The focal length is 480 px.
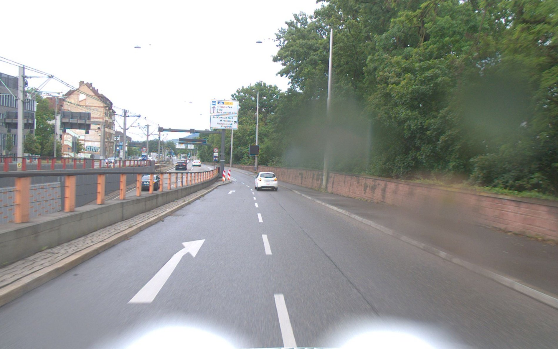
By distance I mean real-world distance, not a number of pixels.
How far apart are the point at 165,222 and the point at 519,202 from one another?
9.55 metres

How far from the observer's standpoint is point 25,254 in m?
7.06

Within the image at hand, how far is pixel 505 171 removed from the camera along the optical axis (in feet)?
53.7

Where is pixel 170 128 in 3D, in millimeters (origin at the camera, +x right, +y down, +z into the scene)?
(-12055, -4846, 52953)

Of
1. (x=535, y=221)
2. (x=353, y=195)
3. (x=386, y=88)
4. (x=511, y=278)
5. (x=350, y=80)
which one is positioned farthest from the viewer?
(x=350, y=80)

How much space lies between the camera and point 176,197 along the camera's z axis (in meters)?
21.6

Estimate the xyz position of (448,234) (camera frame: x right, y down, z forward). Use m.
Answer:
(4.01, 1.36, 11.22)

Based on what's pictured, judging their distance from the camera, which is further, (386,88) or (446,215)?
(386,88)

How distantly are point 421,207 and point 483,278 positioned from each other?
1123 centimetres

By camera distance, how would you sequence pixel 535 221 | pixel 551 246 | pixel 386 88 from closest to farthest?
pixel 551 246 < pixel 535 221 < pixel 386 88

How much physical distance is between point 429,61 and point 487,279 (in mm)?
14779

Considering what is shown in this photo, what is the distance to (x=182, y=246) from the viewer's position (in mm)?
9845

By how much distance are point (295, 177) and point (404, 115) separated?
3001 cm

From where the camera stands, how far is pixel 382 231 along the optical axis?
41.8 ft

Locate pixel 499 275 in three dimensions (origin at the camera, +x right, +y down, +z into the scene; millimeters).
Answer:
(3224, 1410, 6945)

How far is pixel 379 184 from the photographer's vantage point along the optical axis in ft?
77.9

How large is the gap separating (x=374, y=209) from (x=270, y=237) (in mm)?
8162

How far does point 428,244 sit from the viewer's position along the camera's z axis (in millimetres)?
9696

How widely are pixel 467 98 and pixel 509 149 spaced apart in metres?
3.34

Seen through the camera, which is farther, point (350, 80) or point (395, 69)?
point (350, 80)

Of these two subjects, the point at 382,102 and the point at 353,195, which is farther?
the point at 353,195

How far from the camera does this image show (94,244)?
894 centimetres

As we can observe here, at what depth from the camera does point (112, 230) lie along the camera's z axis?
10626 mm
